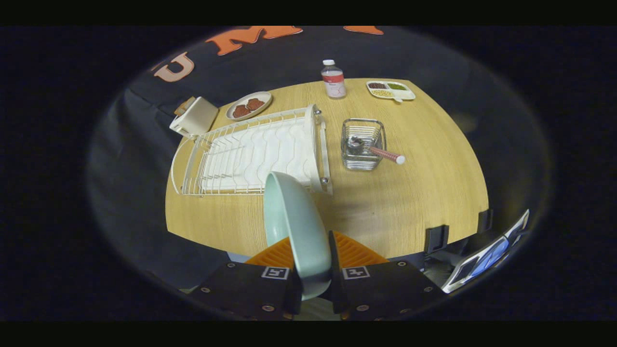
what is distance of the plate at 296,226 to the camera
9.7 centimeters
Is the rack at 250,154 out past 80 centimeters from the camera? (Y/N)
N
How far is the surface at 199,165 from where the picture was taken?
46.3 centimeters
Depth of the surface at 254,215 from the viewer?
36.1 centimeters
